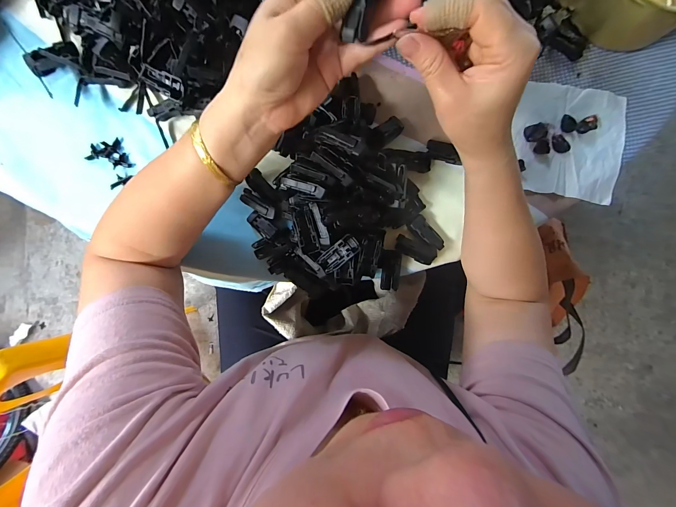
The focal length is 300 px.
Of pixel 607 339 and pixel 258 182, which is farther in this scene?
pixel 607 339

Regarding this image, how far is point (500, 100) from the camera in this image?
194 mm

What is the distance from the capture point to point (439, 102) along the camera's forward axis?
0.204 meters

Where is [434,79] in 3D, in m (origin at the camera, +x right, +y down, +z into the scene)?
(0.064, -0.114, 0.196)

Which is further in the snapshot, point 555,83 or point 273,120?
point 555,83

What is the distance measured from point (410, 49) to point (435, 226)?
0.664 feet

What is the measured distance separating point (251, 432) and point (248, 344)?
14.89 inches

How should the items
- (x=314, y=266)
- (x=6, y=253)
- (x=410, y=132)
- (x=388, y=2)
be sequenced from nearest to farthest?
(x=388, y=2) → (x=314, y=266) → (x=410, y=132) → (x=6, y=253)

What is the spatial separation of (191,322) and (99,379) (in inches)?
40.60

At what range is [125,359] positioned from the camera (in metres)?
0.209

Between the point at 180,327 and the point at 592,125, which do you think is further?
the point at 592,125

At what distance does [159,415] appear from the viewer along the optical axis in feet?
0.625

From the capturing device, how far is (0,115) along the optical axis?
34.6 centimetres

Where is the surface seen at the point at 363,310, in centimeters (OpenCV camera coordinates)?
(5.6, 12.5, 64.9)

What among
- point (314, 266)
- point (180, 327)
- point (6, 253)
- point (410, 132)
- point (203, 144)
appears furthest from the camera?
point (6, 253)

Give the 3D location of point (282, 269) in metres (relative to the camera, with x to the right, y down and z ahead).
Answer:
(-0.061, 0.018, 0.328)

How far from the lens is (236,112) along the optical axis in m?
0.207

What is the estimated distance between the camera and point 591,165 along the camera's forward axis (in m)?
0.363

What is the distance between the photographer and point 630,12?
338 mm

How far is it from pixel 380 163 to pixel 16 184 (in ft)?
1.398

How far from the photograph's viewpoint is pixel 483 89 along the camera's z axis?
191 mm

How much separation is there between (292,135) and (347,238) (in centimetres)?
12.8

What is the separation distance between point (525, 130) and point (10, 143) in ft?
1.991
